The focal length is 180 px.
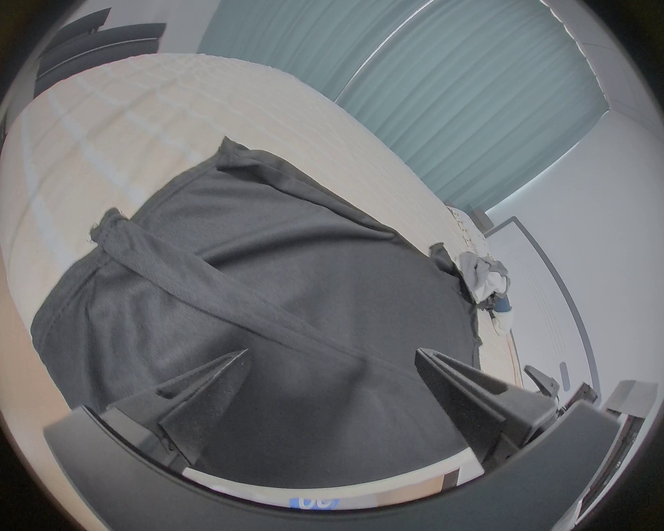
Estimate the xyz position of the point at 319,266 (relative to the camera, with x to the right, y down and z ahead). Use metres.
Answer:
(-0.011, 0.000, 0.170)

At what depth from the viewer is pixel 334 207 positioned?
229 mm

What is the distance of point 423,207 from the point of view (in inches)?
24.65

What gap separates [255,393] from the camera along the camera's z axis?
0.299 ft

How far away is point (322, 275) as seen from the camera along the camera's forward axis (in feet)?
0.549

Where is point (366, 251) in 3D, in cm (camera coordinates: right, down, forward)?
(4.6, -1.9, 22.7)

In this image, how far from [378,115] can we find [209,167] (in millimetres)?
1567

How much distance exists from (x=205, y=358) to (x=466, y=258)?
0.688 m

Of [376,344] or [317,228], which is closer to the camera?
[376,344]

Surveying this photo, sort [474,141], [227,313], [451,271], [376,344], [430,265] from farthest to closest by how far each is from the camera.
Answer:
[474,141] > [451,271] > [430,265] > [376,344] > [227,313]

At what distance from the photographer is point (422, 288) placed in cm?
27.5

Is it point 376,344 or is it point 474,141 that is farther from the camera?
point 474,141

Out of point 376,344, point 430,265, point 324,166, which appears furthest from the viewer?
point 430,265

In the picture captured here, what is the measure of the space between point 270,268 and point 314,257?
0.047 meters

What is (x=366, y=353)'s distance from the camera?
0.155 m

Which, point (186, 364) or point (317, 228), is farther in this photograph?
point (317, 228)

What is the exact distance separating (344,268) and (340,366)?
0.096m

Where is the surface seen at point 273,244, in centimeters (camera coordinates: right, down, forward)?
(-4.9, -1.9, 15.0)

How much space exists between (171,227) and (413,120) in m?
1.691

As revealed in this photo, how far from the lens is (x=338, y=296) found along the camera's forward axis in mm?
168

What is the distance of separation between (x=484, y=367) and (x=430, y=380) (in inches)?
18.75

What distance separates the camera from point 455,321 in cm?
30.5

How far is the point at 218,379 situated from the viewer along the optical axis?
0.202ft
